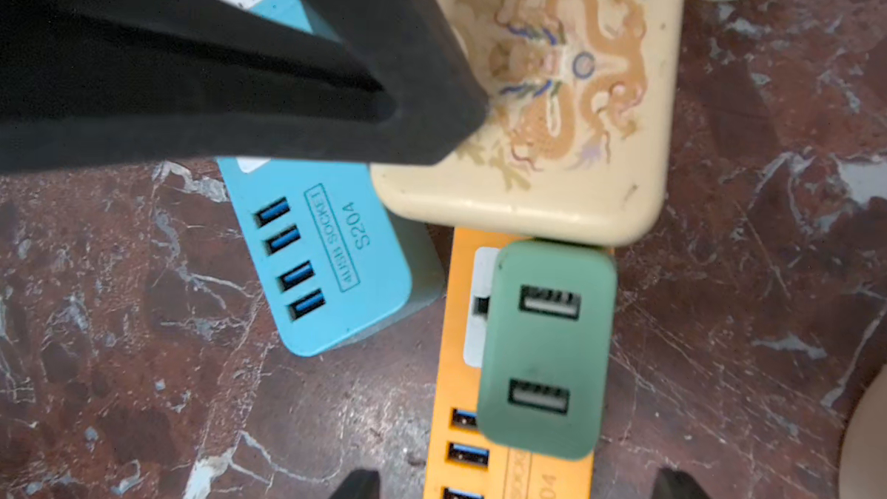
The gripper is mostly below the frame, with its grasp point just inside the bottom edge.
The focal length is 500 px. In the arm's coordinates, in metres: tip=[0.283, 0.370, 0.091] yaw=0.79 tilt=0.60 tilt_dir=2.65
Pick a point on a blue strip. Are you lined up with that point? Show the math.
Blue strip: pixel (320, 258)
Spot straight below the gripper: (563, 387)
Error right in the image ≈ -0.075 m
Error up in the image ≈ 0.041 m
Image right, in the arm's axes = (cos(yaw), sin(yaw)) = (cos(0.79), sin(0.79)) = (0.704, 0.710)
Image up, in the arm's axes = (-sin(yaw), cos(yaw)) = (-0.710, 0.704)
Move = error right × image right + error up × image up = -0.075 × (0.704, 0.710) + 0.041 × (-0.710, 0.704) = (-0.082, -0.024) m
Target = tip + move = (0.283, 0.370) + (-0.082, -0.024) = (0.201, 0.346) m
Length of the move = √((-0.082)² + (-0.024)²) = 0.085 m
Lined up (within 0.02 m)? 0.085 ≥ 0.02, so no
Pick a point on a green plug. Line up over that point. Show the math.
Green plug: pixel (549, 348)
Spot straight below the gripper: (563, 387)
Error right in the image ≈ 0.005 m (measured parallel to the ground, though from here the point appears left of the landing spot)
Error up in the image ≈ 0.025 m
Image right, in the arm's axes = (cos(yaw), sin(yaw)) = (cos(0.79), sin(0.79)) = (0.704, 0.710)
Image up, in the arm's axes = (-sin(yaw), cos(yaw)) = (-0.710, 0.704)
Move = error right × image right + error up × image up = 0.005 × (0.704, 0.710) + 0.025 × (-0.710, 0.704) = (-0.014, 0.021) m
Target = tip + move = (0.283, 0.370) + (-0.014, 0.021) = (0.269, 0.391) m
Length of the move = √((-0.014)² + 0.021²) = 0.025 m
Lined up before moving (within 0.02 m)? 0.025 ≥ 0.02, so no
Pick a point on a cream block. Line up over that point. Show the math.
Cream block: pixel (560, 65)
Spot straight below the gripper: (563, 387)
Error right in the image ≈ 0.010 m
Error up in the image ≈ 0.073 m
Image right, in the arm's axes = (cos(yaw), sin(yaw)) = (cos(0.79), sin(0.79)) = (0.704, 0.710)
Image up, in the arm's axes = (-sin(yaw), cos(yaw)) = (-0.710, 0.704)
Move = error right × image right + error up × image up = 0.010 × (0.704, 0.710) + 0.073 × (-0.710, 0.704) = (-0.045, 0.058) m
Target = tip + move = (0.283, 0.370) + (-0.045, 0.058) = (0.238, 0.428) m
Length of the move = √((-0.045)² + 0.058²) = 0.073 m
Lined up before moving (within 0.02 m)? 0.073 ≥ 0.02, so no
